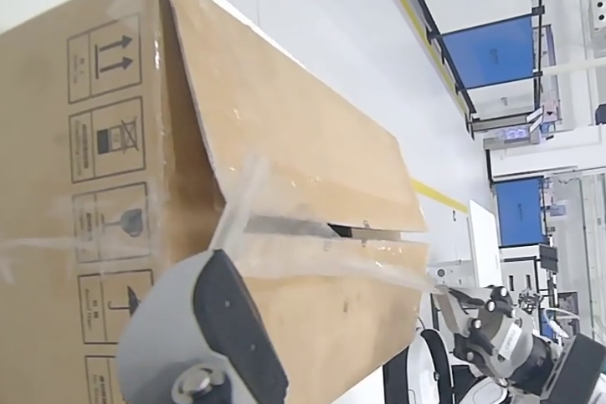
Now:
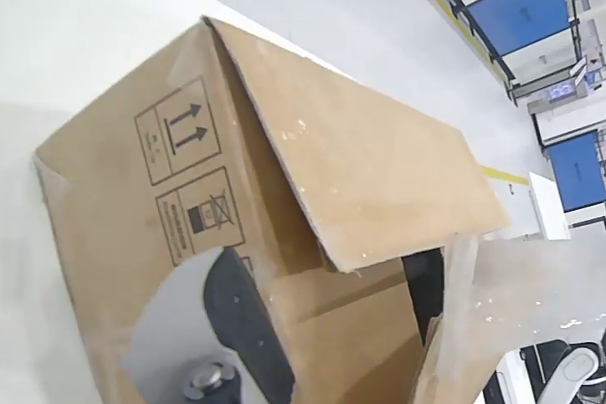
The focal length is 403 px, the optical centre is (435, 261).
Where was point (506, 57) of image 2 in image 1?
[471, 91]
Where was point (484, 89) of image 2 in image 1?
[444, 116]
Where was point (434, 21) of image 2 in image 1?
[408, 42]
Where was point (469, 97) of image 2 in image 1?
[430, 121]
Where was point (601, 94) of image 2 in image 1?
[551, 144]
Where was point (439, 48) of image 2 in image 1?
[408, 68]
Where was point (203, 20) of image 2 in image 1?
out of view
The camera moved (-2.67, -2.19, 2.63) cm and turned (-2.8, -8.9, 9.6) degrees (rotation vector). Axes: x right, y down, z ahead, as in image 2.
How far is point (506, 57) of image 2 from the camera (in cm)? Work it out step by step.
Match in image 1: (471, 91)
Lens distortion: small
With the camera's turn undone = (471, 91) rotated by (2.8, 8.9, -9.6) degrees = (505, 54)
Parallax in y = 54 - 57 = -3 px, too small to triangulate
Depth by eye ≈ 482.3 cm
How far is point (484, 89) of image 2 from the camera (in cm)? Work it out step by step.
Match in image 1: (444, 116)
Lens distortion: small
With the camera's turn undone = (444, 116) rotated by (2.8, 8.9, -9.6) degrees = (481, 87)
Parallax in x = 481 - 484 = -3 px, too small to triangulate
Depth by eye ≈ 415.3 cm
